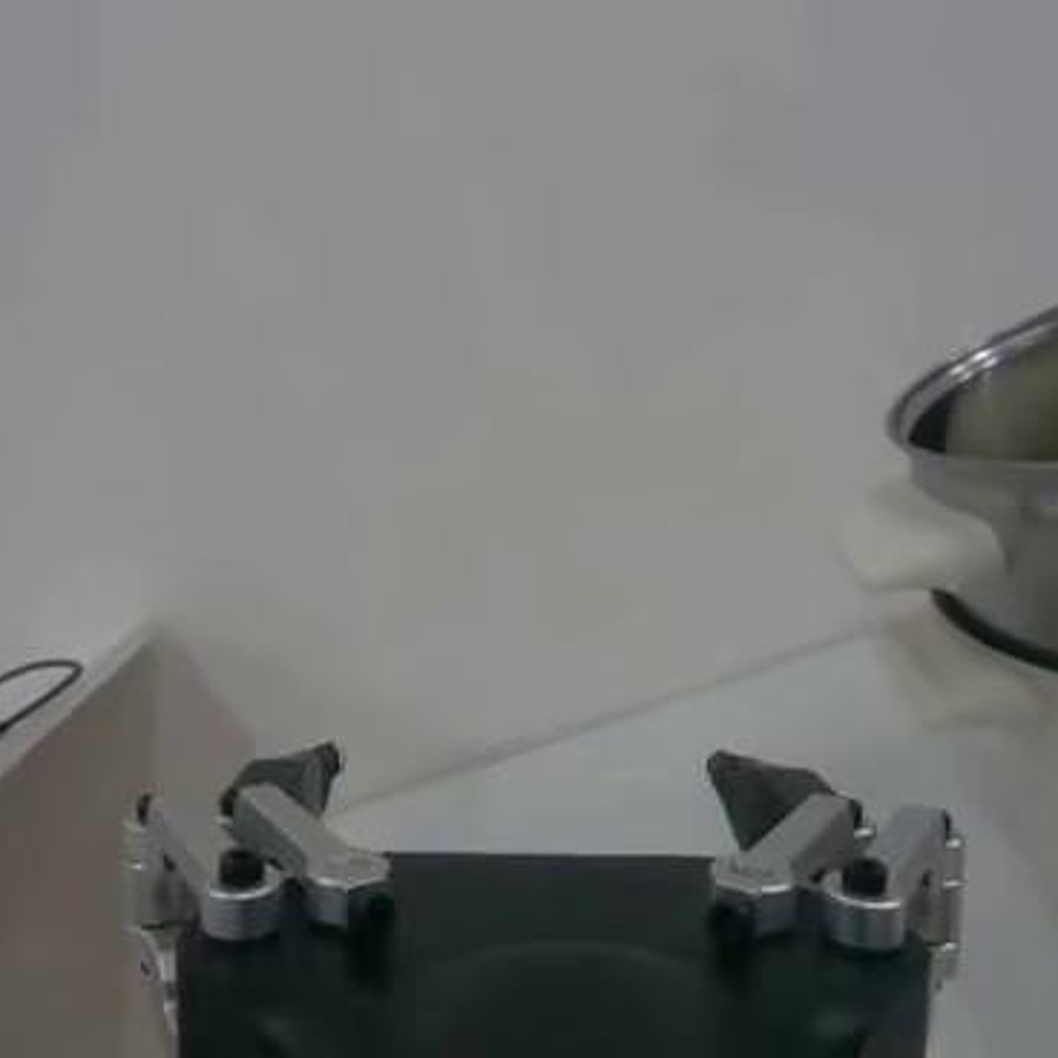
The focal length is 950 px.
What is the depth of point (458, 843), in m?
0.642
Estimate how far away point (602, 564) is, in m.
0.695
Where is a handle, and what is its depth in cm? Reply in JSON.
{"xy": [918, 544], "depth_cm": 33.2}
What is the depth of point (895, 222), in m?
0.625
